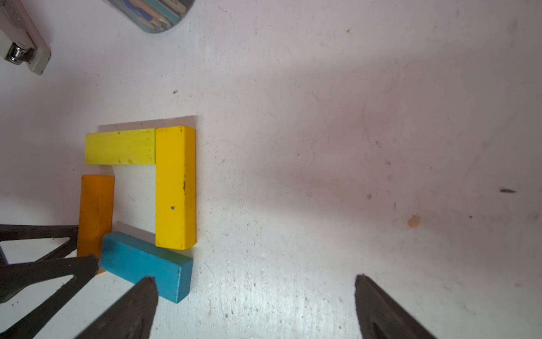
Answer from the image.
Q: For this image, determine the depth of pixel (172, 4). In centimeters, please. Leave out the unit.
A: 17.7
Q: What's the z-distance of pixel (71, 240) from the camera? In centimeters, please. Leave out the unit.
A: 21.7
Q: Estimate how far from the lens pixel (186, 118) is. In centimeters, please. Leave out the unit.
A: 18.9
Q: Distance between pixel (172, 4) and pixel (420, 200) please
In centimeters, please. Leave out the unit.
A: 23.2
Q: what's the real distance pixel (95, 62) to pixel (186, 118)
In centimeters, please. Leave out the unit.
A: 14.0
Q: What's the depth to pixel (143, 176)? In centimeters, please. Leave out the unit.
A: 20.3
